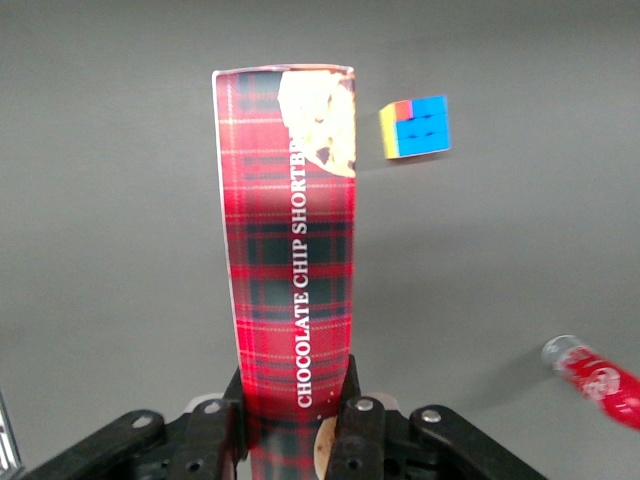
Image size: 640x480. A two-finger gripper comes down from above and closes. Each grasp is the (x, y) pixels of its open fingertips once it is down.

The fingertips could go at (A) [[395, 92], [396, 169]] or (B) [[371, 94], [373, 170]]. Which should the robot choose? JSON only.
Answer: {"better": "A", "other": "misses"}

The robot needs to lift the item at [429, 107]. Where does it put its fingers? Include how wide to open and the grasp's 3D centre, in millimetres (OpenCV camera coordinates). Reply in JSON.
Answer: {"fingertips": [[409, 93], [413, 165]], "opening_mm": 81, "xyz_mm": [102, -132, 443]}

